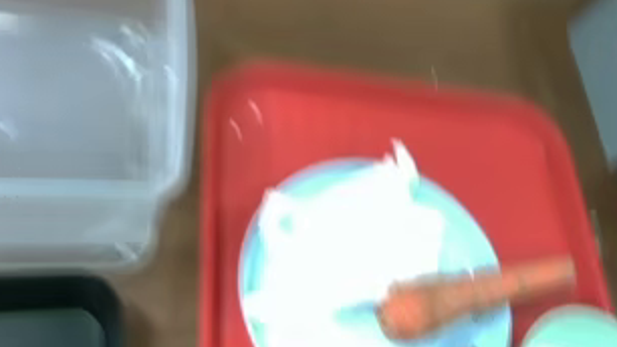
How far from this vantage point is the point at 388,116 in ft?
1.68

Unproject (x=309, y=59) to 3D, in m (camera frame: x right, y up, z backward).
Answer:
(0.002, 0.090, -0.520)

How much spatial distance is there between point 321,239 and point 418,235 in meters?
0.07

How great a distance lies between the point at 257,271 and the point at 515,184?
229mm

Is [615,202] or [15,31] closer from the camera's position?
[15,31]

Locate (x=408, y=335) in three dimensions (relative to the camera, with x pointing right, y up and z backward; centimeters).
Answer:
(6.2, -10.0, -39.9)

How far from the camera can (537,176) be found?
1.722 ft

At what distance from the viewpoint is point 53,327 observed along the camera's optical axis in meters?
0.37

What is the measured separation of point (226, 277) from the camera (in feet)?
1.36

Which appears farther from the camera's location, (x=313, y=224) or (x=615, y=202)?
(x=615, y=202)

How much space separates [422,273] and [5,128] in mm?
287

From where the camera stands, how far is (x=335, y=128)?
49.3cm

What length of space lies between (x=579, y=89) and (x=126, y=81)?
40.0 centimetres

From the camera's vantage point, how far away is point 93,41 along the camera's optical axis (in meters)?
0.46

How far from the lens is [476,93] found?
534 millimetres

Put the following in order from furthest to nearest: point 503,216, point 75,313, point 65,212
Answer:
point 503,216 > point 75,313 > point 65,212

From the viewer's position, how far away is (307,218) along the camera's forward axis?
436 millimetres

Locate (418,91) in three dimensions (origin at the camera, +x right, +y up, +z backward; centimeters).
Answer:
(8.8, 6.5, -52.0)

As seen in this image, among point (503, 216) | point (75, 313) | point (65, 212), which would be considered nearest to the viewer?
point (65, 212)

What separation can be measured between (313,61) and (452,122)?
123mm

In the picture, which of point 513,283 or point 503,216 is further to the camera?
point 503,216

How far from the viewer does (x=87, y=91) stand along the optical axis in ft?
1.46
